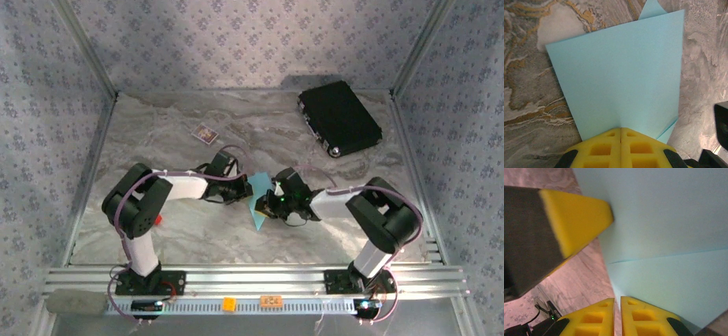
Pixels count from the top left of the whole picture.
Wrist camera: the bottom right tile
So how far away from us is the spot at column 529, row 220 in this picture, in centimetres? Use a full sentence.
In camera coordinates, the spot at column 529, row 220 has a depth of 6.6 cm.
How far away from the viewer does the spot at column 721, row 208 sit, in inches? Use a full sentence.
The z-distance from the camera to the spot at column 721, row 208 is 1.9 in.
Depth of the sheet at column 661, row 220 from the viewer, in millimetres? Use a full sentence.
From the viewpoint of this photo, the sheet at column 661, row 220 is 65 mm away.
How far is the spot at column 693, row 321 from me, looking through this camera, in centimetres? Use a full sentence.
The spot at column 693, row 321 is at a depth of 6.8 cm.
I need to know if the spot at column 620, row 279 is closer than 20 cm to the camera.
Yes.
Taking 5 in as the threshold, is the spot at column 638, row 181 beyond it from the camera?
No.
